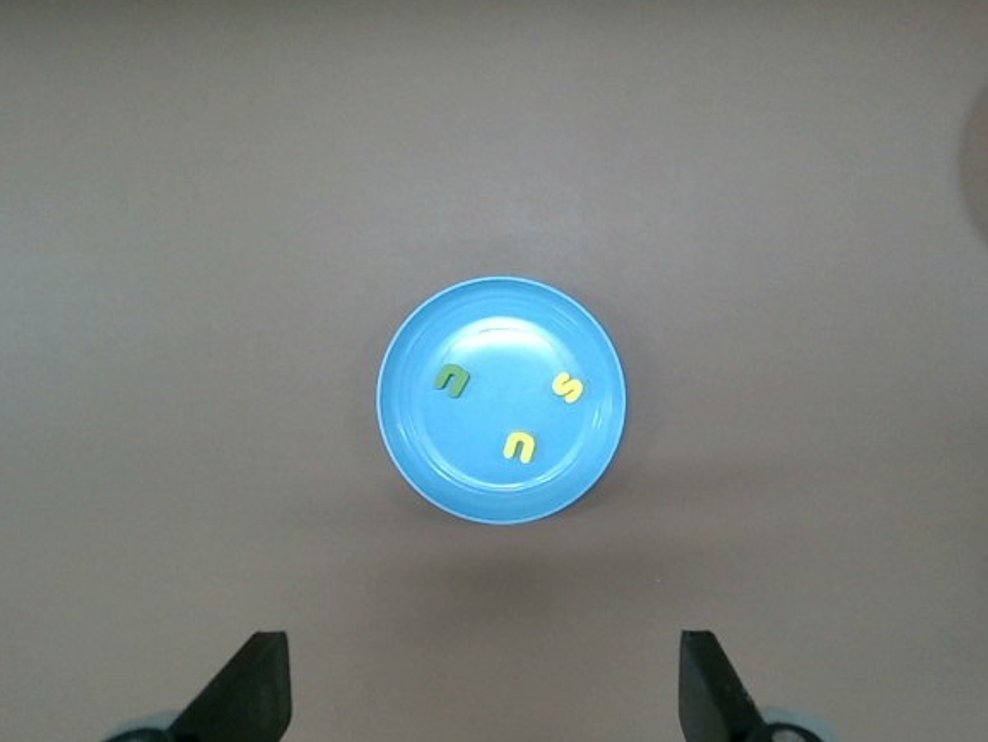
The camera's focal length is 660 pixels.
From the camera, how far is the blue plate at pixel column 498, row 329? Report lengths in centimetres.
54.3 cm
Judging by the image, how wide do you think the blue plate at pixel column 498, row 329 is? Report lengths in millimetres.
200 mm
